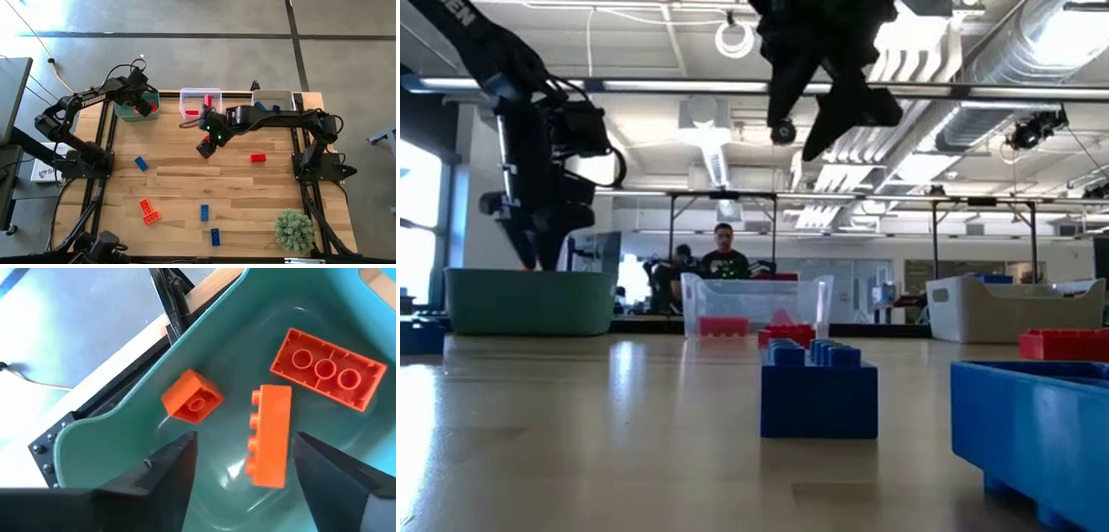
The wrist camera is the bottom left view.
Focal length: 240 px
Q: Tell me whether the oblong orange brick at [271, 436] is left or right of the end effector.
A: right
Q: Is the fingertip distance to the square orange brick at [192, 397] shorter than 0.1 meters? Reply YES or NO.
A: YES
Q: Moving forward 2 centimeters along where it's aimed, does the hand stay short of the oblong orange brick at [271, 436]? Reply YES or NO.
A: YES
